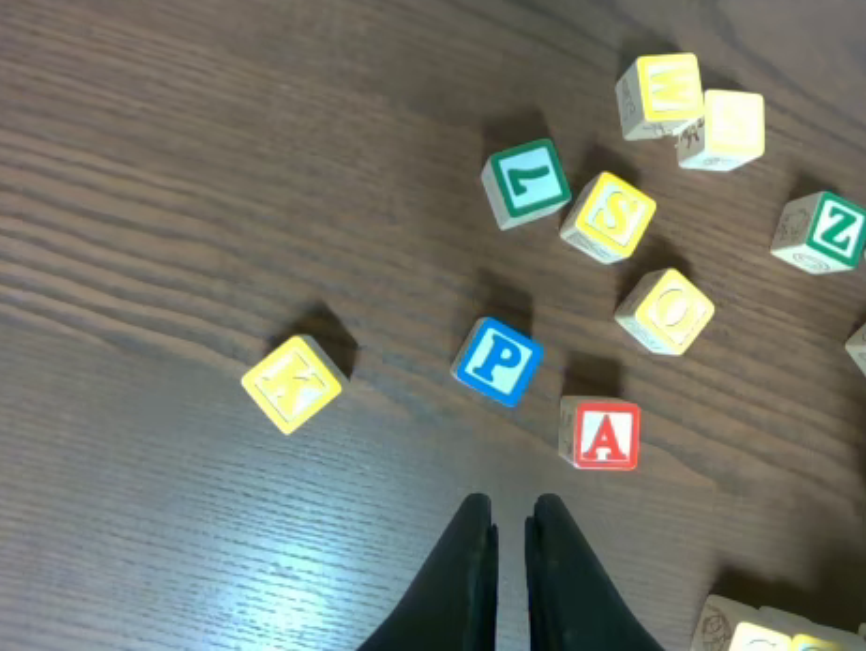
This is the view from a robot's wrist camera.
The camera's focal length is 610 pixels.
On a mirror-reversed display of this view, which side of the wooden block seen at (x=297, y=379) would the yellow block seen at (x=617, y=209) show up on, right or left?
Left.

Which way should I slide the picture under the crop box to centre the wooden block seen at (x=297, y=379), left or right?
Right.

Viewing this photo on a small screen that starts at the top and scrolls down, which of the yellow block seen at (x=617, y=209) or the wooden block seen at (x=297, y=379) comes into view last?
The wooden block.

